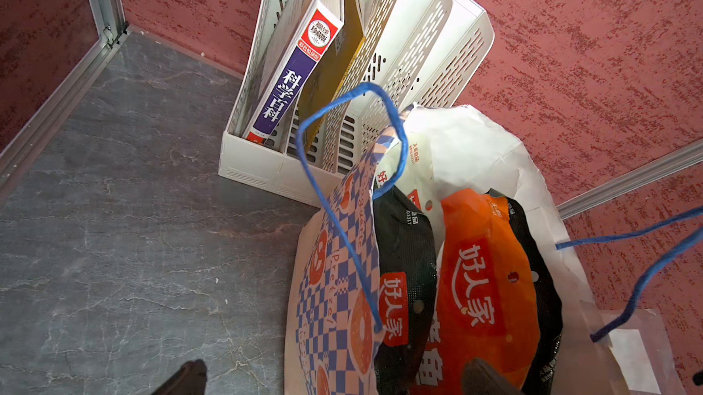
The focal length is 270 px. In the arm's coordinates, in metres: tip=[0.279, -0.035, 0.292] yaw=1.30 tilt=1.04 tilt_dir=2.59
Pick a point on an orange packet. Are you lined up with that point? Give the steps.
Orange packet: at (488, 295)
Going straight down, the gripper lands at: (234, 378)
Error right in the picture ≈ 0.161 m
Error up in the picture ≈ 0.054 m
Picture right, in the arm's axes = (cos(yaw), sin(yaw)) = (cos(1.30), sin(1.30)) = (0.267, 0.964)
Picture up, in the arm's axes = (-sin(yaw), cos(yaw)) = (-0.964, 0.267)
Move = error right × picture right + error up × picture up = 0.161 × (0.267, 0.964) + 0.054 × (-0.964, 0.267) = (-0.009, 0.170) m
Goal = tip + move = (0.279, -0.035) + (-0.009, 0.170) = (0.270, 0.135) m
Length of the move = √((-0.009)² + 0.170²) = 0.170 m
Lined up (within 0.02 m)? 0.170 ≥ 0.02, so no
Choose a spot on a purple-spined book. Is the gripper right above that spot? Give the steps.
Purple-spined book: at (286, 89)
Going straight down, the gripper lands at: (234, 378)
Error right in the picture ≈ -0.008 m (as if seen from straight overhead; perspective puts the point's pixel right of the landing spot)
Error up in the picture ≈ 0.288 m
Picture right, in the arm's axes = (cos(yaw), sin(yaw)) = (cos(1.30), sin(1.30)) = (0.267, 0.964)
Picture up, in the arm's axes = (-sin(yaw), cos(yaw)) = (-0.964, 0.267)
Move = error right × picture right + error up × picture up = -0.008 × (0.267, 0.964) + 0.288 × (-0.964, 0.267) = (-0.280, 0.069) m
Goal = tip + move = (0.279, -0.035) + (-0.280, 0.069) = (-0.001, 0.034) m
Length of the move = √((-0.280)² + 0.069²) = 0.288 m
Lined up (within 0.02 m)? 0.288 ≥ 0.02, so no
